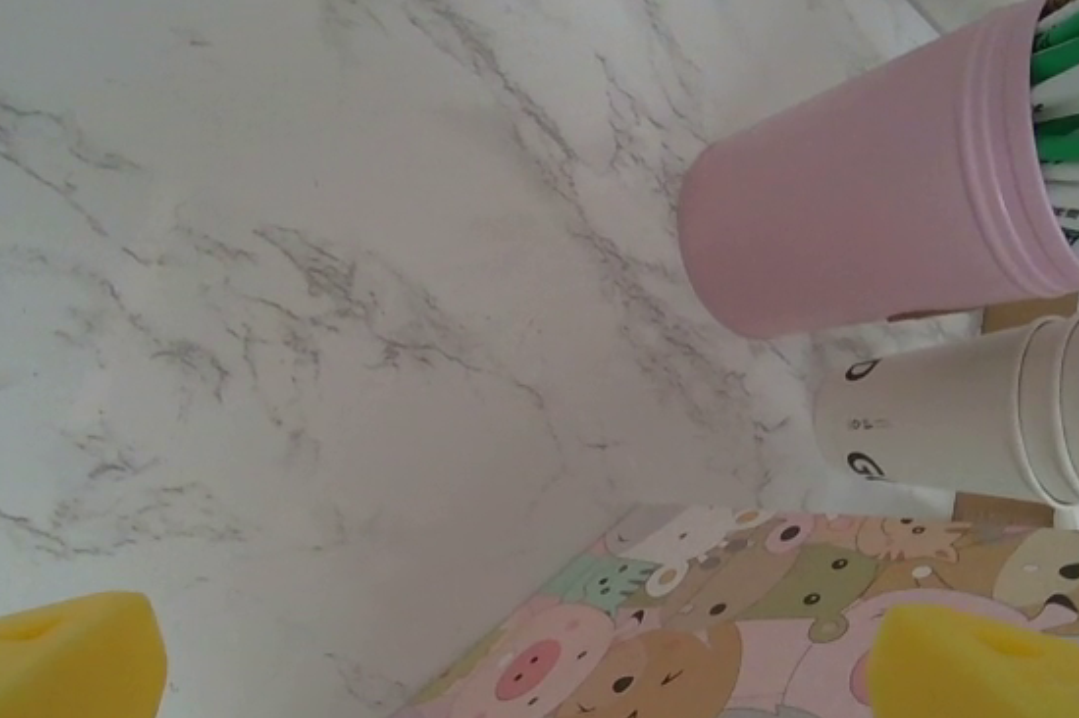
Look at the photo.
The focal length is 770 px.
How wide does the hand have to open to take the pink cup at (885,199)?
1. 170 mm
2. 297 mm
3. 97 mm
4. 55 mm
3. 97 mm
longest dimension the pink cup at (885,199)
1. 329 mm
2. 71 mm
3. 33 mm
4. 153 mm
4. 153 mm
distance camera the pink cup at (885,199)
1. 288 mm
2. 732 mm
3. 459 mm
1. 288 mm
